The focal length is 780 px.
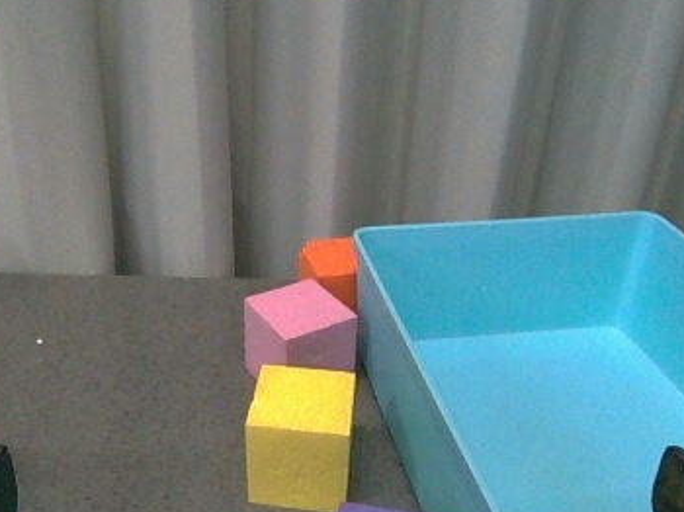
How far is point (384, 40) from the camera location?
0.668 m

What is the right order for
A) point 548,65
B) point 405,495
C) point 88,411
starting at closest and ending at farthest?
point 405,495 < point 88,411 < point 548,65

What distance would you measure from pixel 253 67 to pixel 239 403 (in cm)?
29.4

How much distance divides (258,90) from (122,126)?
12.4cm

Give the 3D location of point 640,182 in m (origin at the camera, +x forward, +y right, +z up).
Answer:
(0.698, 0.252, 0.062)

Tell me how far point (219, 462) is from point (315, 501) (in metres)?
0.074

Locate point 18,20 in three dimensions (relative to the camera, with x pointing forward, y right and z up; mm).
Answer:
(581, -248, 182)

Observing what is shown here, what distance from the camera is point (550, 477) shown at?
49.4cm

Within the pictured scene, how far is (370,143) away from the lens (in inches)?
27.68

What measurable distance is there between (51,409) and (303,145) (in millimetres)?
314

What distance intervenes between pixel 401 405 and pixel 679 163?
401 millimetres

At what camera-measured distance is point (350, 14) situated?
24.54 inches

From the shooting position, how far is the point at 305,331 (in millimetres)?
520

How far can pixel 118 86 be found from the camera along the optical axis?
659 millimetres

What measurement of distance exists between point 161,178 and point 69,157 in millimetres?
81

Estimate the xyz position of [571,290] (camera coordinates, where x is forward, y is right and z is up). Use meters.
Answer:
(0.634, 0.179, -0.028)

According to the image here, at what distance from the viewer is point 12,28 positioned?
1.913 feet

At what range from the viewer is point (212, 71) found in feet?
2.070

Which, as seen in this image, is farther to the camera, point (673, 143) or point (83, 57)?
point (673, 143)

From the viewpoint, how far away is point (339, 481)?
445 millimetres

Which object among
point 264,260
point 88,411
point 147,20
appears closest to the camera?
point 88,411

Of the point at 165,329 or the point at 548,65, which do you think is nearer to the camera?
the point at 165,329

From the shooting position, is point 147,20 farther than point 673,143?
No
